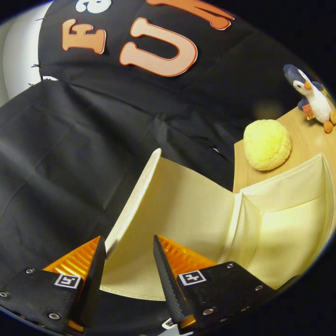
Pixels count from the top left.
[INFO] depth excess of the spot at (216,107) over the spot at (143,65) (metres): 0.169
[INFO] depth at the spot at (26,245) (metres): 0.340
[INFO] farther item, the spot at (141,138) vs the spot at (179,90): spot at (141,138)
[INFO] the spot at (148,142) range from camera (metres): 0.804
